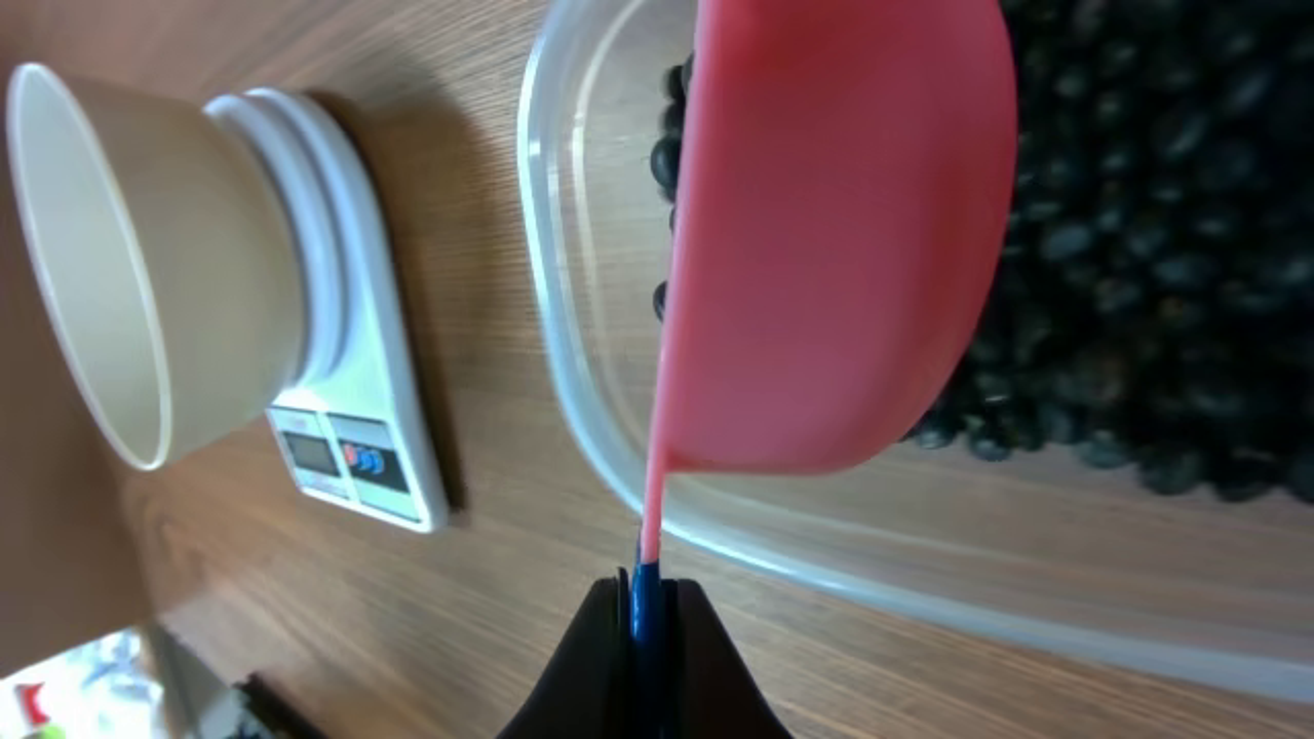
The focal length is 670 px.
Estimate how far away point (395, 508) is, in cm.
33.6
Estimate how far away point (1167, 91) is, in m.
0.106
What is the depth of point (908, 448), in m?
0.177
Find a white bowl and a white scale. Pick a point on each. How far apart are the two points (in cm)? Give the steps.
White bowl: at (161, 253), depth ~ 22.8 cm
White scale: at (354, 438), depth ~ 33.6 cm
Difference across the image ~ 7.7 cm
Depth difference = 33.6 - 22.8 = 10.8 cm
Total distance = sqrt(difference across the image**2 + depth difference**2) = sqrt(7.7**2 + 10.8**2) = 13.3 cm
